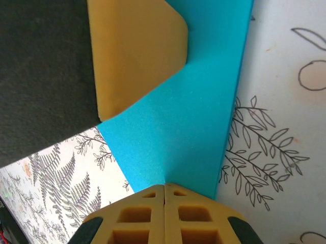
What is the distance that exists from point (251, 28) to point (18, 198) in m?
0.325

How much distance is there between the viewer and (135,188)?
0.355 ft

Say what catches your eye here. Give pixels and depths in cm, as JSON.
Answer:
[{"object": "paper", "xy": [178, 127], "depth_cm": 7.9}]

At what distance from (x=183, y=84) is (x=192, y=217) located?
0.161ft

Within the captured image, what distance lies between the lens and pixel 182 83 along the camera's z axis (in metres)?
0.073

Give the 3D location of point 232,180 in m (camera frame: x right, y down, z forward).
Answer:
(0.026, 0.022, 0.074)

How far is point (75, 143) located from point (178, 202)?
92mm

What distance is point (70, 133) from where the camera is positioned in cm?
4.7

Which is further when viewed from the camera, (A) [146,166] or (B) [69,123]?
(A) [146,166]

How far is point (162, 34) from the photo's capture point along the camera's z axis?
56mm

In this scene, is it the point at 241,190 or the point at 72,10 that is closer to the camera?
the point at 72,10

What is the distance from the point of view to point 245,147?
0.068 m

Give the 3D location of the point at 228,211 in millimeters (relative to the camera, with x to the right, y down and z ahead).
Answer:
(22, 30, 67)

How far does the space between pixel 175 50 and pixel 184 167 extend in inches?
1.82

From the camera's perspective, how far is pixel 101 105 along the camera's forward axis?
4.7cm

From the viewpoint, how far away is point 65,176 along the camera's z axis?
0.159 meters

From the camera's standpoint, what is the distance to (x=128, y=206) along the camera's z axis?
0.234 ft

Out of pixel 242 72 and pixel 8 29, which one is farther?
pixel 242 72
